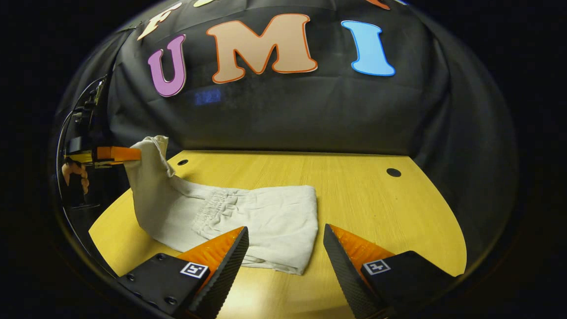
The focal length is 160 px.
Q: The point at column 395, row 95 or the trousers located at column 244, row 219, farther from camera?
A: the point at column 395, row 95
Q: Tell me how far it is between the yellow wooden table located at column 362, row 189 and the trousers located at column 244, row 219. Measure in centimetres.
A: 32.5 centimetres
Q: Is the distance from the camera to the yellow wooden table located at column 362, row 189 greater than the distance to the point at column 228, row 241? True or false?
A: true
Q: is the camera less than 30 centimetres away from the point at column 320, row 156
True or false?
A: false
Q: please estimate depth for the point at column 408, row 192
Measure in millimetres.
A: 350 millimetres
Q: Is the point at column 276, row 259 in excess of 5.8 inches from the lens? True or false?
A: true
